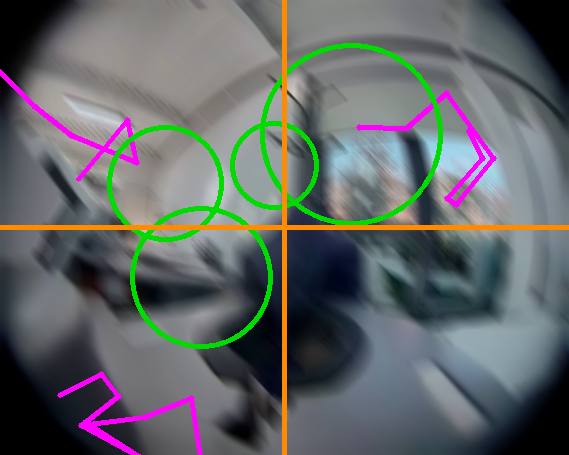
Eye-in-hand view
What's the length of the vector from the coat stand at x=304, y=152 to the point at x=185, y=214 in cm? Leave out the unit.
159.9
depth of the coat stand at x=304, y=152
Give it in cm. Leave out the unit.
44.4
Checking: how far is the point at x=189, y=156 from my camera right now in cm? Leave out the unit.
159.4
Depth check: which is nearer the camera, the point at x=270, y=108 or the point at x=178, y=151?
point at x=270, y=108
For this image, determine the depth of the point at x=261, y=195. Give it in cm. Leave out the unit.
86.2
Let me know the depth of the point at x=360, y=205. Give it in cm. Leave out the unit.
84.7
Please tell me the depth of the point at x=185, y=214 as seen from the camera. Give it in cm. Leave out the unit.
139.4
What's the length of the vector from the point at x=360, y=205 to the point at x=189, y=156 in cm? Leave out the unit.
223.5
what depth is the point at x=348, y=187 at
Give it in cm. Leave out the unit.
88.8
